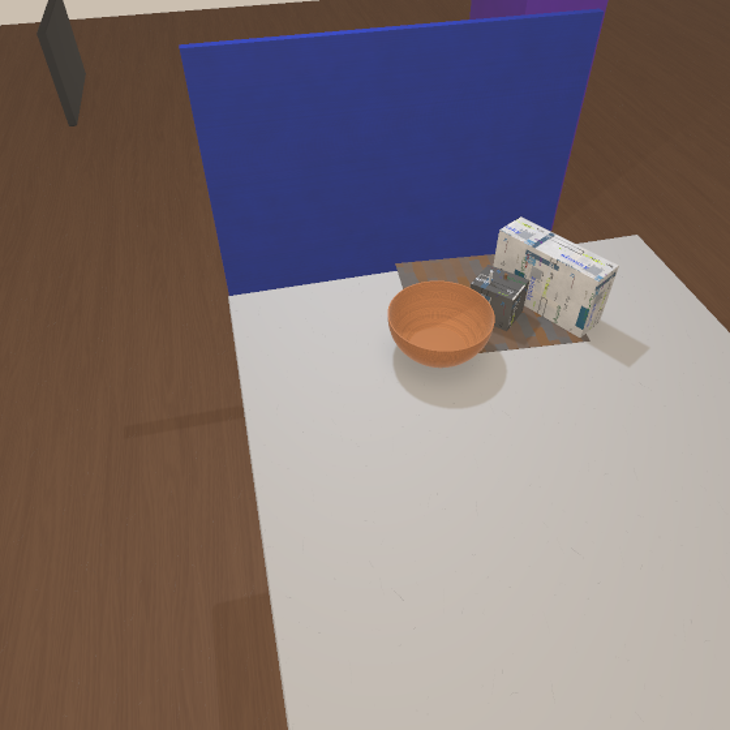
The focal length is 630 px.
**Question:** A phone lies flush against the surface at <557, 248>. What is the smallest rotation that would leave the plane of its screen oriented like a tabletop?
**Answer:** 0 deg

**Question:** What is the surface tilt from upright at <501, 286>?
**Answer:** 89 deg

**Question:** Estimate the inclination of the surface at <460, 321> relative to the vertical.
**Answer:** 40 deg

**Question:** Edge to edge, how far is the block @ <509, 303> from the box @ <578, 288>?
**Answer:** 0.6 inches

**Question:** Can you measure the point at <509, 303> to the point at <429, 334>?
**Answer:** 5.8 inches

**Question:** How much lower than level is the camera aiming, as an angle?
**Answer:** 46 deg

